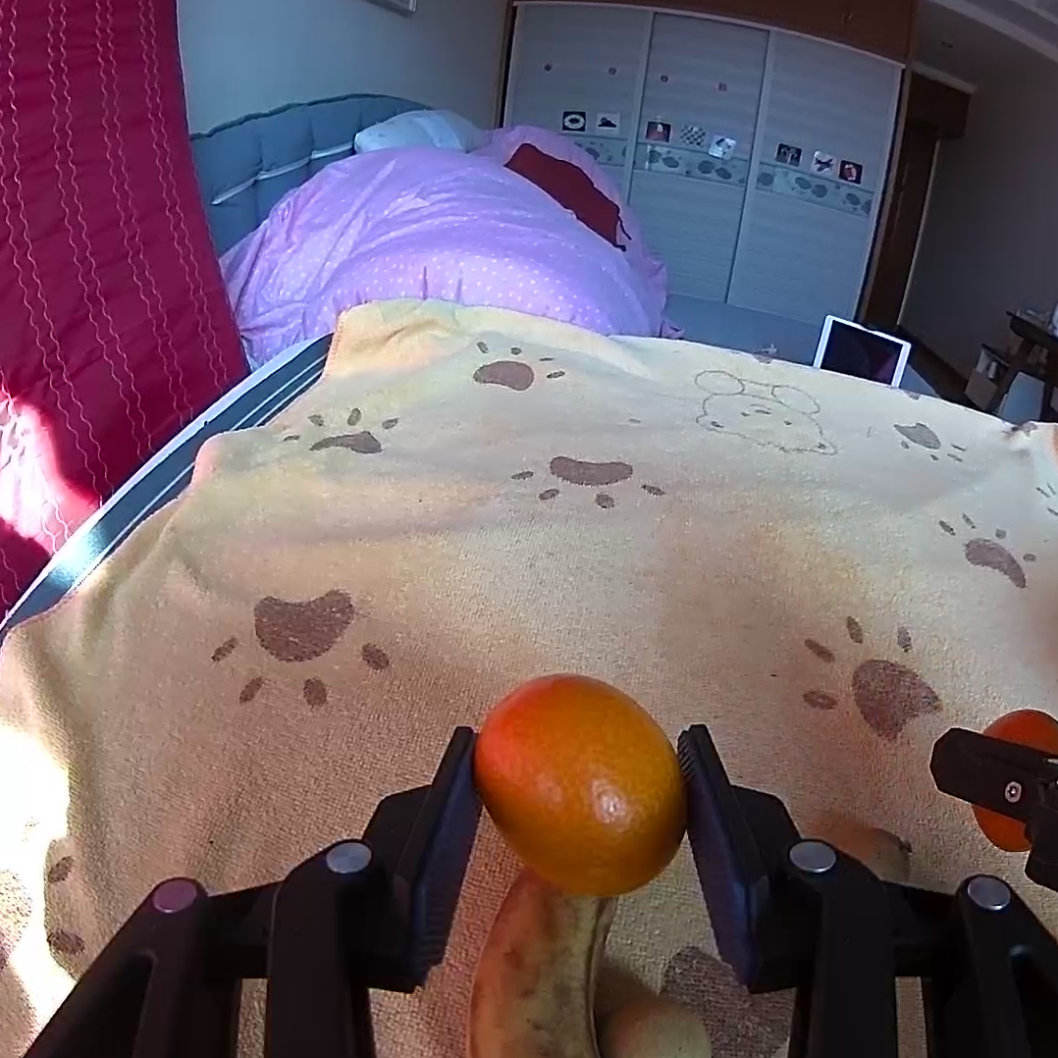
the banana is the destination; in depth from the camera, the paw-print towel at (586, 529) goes closer
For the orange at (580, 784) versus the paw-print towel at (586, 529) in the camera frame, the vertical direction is down.
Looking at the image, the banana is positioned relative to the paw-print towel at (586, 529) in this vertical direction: down.
